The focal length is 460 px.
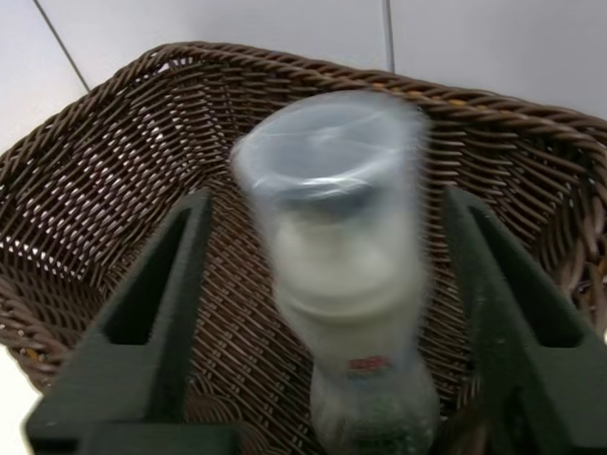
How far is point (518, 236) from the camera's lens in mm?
218

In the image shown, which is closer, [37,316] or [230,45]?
[37,316]

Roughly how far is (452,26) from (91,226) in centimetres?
24.3

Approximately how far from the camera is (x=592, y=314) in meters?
0.132

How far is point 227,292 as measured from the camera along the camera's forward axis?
0.284m

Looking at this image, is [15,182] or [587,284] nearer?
[587,284]

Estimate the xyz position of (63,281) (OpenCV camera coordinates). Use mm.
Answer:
(-143, 32, 269)

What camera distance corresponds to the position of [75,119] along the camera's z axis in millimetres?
279

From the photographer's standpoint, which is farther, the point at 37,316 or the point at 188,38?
the point at 188,38

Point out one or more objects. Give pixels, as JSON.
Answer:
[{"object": "bottle", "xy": [348, 261]}]

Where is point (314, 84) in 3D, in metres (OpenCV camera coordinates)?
(0.006, -0.079, 0.254)

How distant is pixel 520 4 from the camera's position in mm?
175

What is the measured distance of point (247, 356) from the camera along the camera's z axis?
0.829ft

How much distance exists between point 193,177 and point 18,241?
0.127 metres

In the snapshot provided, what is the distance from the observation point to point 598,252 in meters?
0.147

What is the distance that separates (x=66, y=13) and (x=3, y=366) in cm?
32.5

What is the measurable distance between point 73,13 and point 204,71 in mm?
203

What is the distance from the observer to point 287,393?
0.771ft
